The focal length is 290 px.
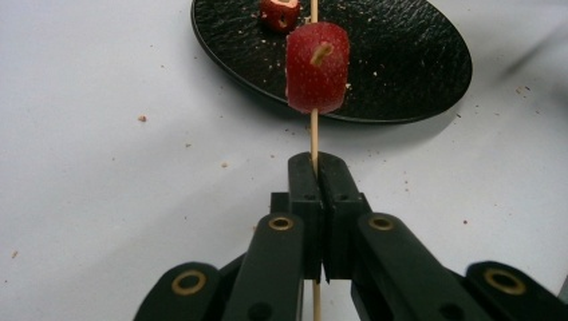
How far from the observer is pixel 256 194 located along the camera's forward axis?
0.149m

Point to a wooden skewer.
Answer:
(312, 137)

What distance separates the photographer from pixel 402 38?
239 mm

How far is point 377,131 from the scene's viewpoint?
0.188 meters

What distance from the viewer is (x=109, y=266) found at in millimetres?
120

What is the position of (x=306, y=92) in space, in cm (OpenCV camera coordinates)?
(0.6, -2.0, 8.6)

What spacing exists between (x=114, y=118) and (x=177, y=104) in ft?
0.115

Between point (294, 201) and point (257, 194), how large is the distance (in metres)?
0.075

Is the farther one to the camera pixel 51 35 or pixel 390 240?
pixel 51 35

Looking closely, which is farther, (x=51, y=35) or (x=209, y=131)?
(x=51, y=35)

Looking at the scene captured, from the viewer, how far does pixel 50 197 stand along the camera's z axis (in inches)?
5.24

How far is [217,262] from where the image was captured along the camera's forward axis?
127mm

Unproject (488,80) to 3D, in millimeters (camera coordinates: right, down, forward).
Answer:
(171, -67, 242)

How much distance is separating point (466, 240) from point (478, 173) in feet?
0.168

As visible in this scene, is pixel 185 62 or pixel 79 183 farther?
pixel 185 62

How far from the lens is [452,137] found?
7.71 inches

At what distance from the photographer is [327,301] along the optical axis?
0.390ft

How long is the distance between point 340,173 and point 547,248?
14.9 cm
